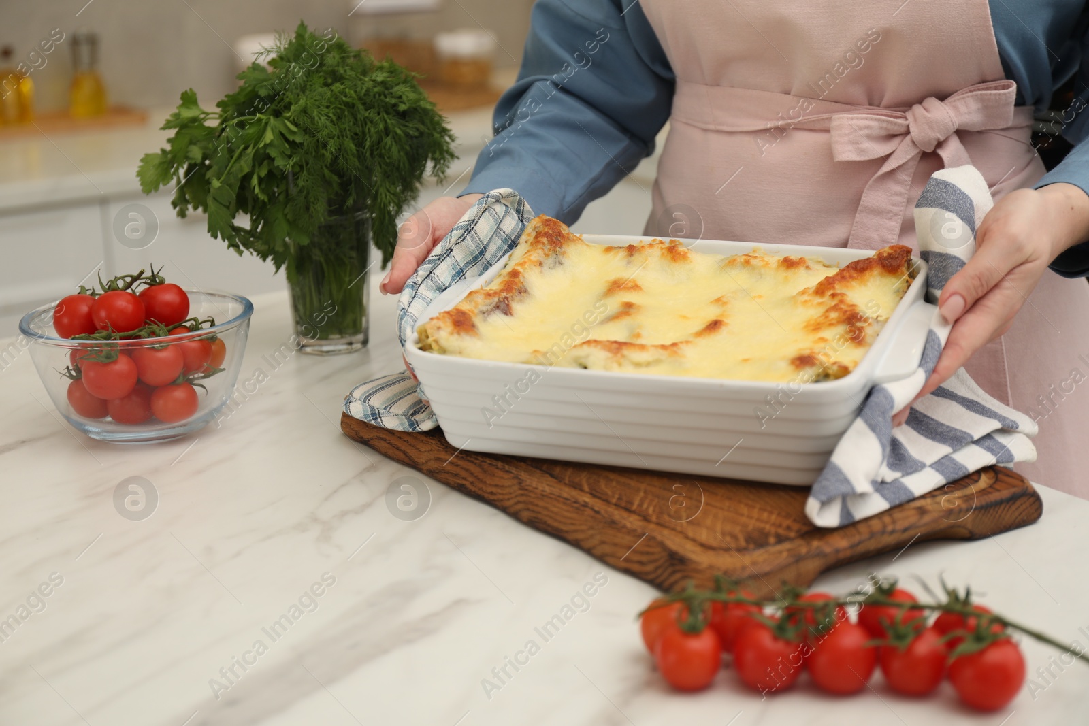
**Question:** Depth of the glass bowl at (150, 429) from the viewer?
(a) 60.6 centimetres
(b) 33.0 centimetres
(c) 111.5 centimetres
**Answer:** (c) 111.5 centimetres

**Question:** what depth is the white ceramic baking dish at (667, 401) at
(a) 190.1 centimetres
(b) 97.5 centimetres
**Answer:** (b) 97.5 centimetres

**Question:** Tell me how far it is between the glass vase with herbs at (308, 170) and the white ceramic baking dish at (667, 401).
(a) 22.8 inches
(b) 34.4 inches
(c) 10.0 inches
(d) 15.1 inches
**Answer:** (d) 15.1 inches

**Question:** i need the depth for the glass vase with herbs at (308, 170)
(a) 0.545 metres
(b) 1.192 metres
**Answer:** (b) 1.192 metres

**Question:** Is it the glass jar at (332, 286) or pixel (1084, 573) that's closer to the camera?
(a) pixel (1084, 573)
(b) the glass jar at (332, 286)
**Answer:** (a) pixel (1084, 573)

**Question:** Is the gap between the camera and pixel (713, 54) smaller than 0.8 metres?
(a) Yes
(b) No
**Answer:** (b) No

